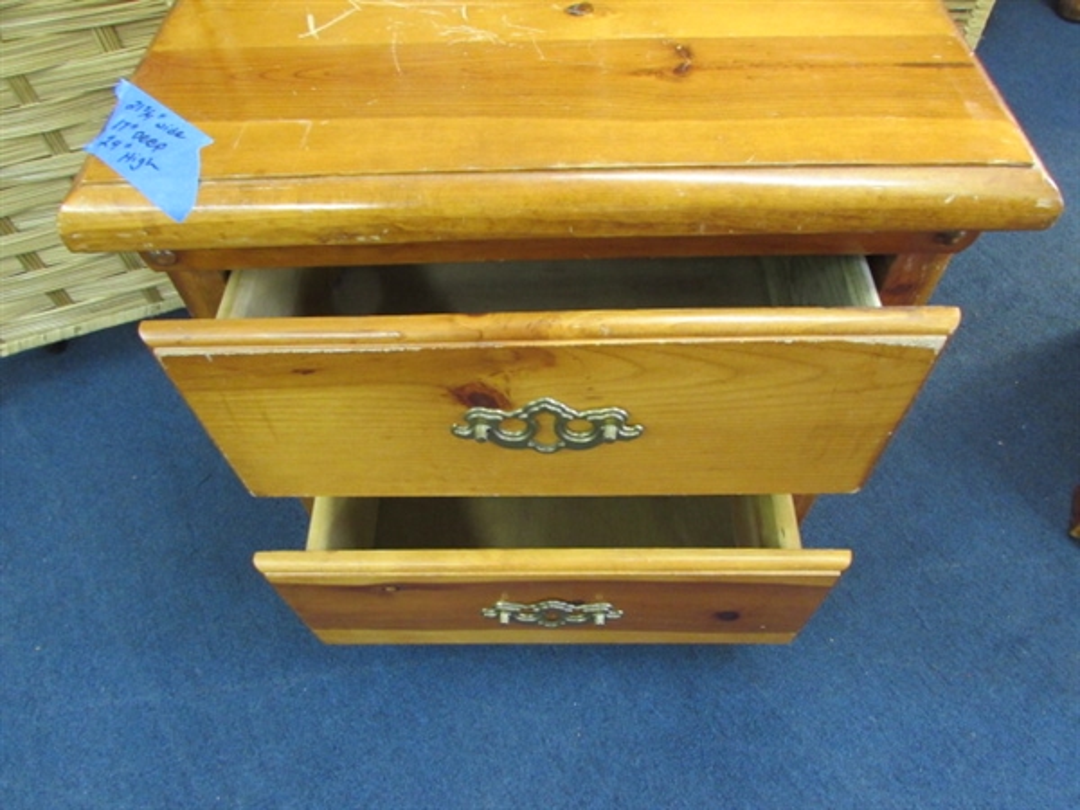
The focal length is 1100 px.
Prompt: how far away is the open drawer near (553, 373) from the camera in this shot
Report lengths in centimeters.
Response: The depth is 64 cm.

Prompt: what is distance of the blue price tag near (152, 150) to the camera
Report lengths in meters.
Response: It's 0.64 m away.

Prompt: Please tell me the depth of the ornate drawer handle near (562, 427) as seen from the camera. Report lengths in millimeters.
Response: About 691 mm.

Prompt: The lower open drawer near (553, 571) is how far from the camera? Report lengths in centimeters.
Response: About 78 cm from the camera.

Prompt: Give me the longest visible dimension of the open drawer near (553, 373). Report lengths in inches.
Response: It comes to about 18 in.

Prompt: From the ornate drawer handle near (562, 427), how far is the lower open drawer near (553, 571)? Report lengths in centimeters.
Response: It's about 13 cm.

